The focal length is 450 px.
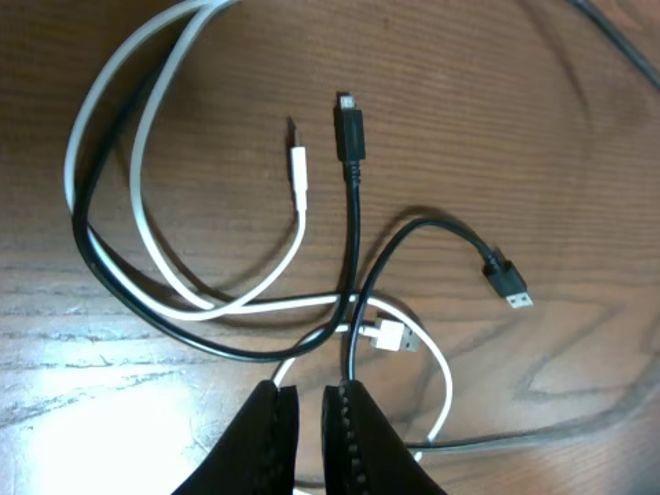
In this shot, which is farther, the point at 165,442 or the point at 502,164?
the point at 502,164

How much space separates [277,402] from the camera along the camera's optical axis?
3.36 inches

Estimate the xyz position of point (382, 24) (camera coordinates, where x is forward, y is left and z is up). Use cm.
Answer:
(19.3, -2.3, 9.6)

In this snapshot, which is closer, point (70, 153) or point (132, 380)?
point (70, 153)

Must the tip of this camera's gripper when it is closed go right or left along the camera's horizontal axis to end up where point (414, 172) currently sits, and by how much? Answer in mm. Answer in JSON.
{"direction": "right", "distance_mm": 45}

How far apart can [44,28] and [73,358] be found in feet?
0.356

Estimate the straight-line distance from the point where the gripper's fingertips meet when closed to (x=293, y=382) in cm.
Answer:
10.8

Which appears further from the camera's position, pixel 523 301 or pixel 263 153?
pixel 523 301

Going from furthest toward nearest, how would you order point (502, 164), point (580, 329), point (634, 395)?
point (634, 395), point (580, 329), point (502, 164)

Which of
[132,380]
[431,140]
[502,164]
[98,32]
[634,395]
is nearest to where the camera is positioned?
[98,32]

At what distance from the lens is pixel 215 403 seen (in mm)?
182

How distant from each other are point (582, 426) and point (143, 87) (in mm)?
354

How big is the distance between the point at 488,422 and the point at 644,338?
16.8 cm

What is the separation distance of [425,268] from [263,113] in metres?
0.111

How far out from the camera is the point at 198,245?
0.553 ft

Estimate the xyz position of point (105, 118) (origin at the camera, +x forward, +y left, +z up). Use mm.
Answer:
(146, 75, 43)

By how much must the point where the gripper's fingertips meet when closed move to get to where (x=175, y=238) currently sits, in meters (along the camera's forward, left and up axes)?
(0.068, 0.052, 0.037)

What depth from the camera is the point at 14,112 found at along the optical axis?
133 millimetres

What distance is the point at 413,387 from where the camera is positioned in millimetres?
236

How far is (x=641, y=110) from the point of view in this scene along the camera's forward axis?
0.299 meters

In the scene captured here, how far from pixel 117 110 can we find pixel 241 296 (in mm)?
81

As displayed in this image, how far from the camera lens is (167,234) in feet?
0.531

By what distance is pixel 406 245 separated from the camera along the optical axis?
0.219 m

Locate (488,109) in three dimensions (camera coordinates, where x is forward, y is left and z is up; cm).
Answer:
(23.1, -8.1, 7.1)

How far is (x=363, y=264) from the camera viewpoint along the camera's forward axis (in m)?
0.208

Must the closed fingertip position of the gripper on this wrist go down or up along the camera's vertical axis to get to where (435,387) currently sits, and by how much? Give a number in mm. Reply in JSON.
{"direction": "down", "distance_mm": 42}

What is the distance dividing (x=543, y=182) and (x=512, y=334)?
91mm
